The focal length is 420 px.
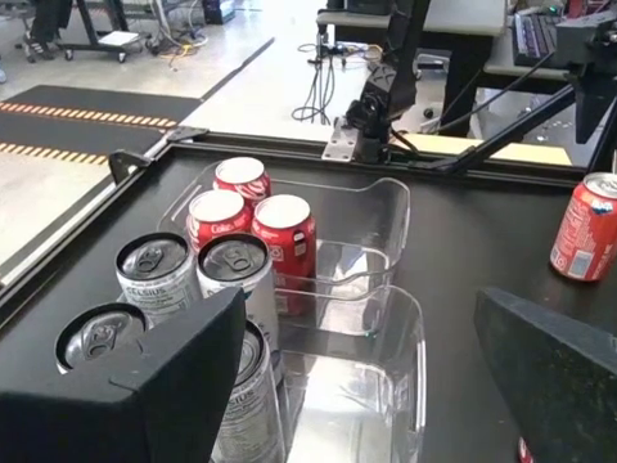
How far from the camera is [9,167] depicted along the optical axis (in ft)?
8.740

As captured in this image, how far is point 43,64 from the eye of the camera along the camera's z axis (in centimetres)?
439.7

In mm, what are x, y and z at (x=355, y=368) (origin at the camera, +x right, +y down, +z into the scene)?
(49, 141, 424)

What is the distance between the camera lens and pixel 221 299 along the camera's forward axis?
9.8 cm

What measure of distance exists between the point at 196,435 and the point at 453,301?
459mm

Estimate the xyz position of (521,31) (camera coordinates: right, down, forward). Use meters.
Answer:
(0.722, -0.678, 1.372)

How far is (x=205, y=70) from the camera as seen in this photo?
4.044 metres

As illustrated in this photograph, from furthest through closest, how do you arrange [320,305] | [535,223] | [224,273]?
[535,223]
[320,305]
[224,273]

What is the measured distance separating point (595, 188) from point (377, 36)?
103.9 cm

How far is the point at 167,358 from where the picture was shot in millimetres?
69

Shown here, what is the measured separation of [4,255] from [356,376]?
214.9 cm

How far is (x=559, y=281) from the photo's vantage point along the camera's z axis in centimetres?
51.1

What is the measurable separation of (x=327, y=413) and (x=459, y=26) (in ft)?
3.783

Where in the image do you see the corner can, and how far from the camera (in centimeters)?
[593,230], 45.8 centimeters

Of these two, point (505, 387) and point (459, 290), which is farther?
point (459, 290)

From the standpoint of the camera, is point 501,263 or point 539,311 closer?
point 539,311

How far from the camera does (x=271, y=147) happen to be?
0.812m

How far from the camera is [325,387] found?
16.07 inches
